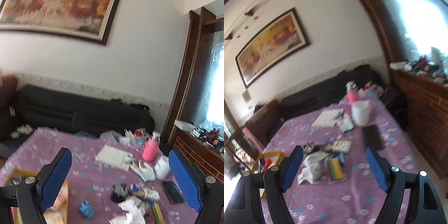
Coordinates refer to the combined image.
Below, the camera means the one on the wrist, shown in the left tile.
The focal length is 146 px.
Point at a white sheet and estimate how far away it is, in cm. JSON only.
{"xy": [113, 154], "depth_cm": 83.5}
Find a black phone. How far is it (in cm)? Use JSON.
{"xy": [173, 192], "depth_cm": 59.4}
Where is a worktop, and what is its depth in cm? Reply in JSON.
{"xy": [83, 161], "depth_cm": 69.7}
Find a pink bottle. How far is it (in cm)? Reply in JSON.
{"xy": [150, 151], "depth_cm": 84.4}
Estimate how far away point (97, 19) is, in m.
1.682
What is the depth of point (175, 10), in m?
1.829
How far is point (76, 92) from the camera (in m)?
1.892
